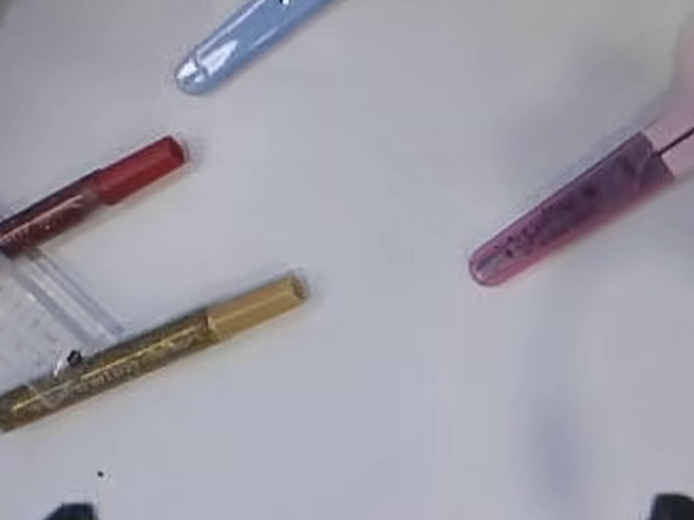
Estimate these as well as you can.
[request] Of the spot at pixel (134, 164) and the spot at pixel (686, 347), is the latter farther from the camera?
[reply] no
